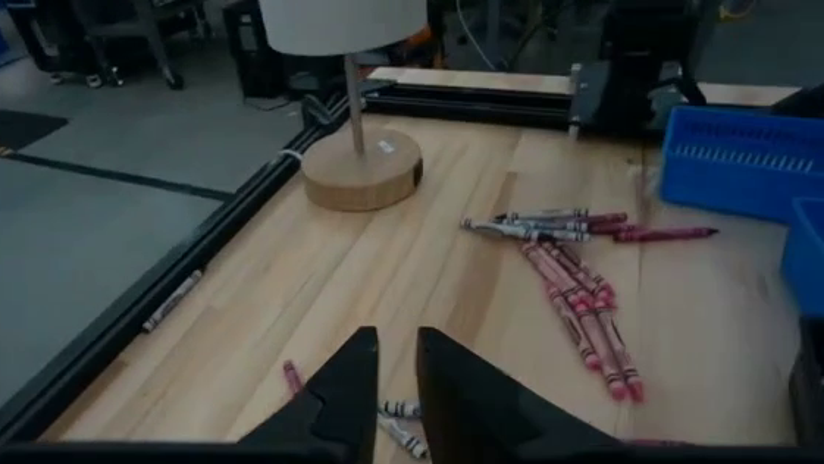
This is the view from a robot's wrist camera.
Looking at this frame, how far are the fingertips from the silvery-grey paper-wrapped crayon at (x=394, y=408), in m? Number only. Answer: 0.233
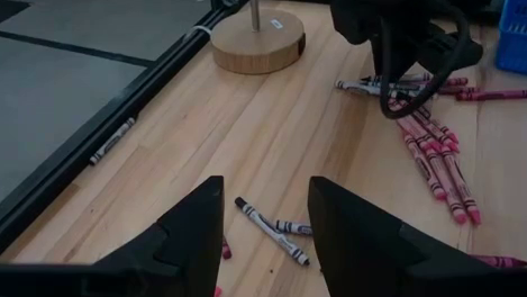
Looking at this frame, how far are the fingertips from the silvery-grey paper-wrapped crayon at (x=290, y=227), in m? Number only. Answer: 0.229
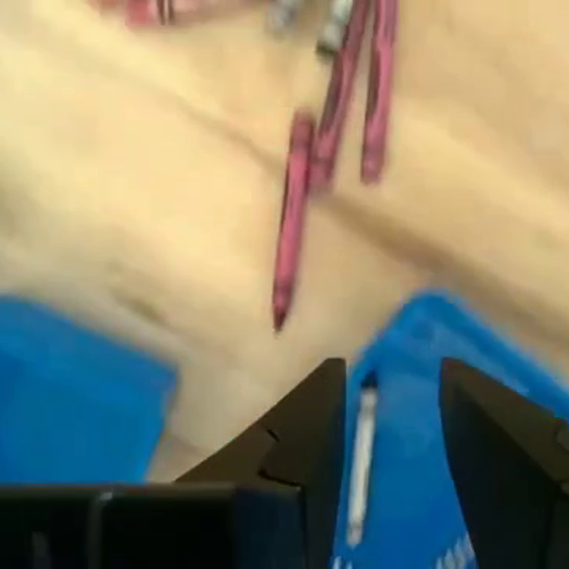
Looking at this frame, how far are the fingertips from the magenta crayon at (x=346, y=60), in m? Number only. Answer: 0.143
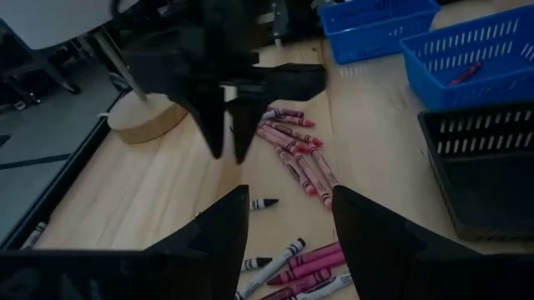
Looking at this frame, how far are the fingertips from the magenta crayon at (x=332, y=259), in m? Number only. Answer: 0.138
